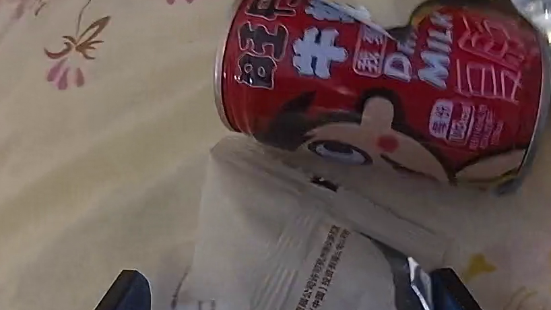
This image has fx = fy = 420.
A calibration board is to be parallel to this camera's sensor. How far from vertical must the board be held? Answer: 65°
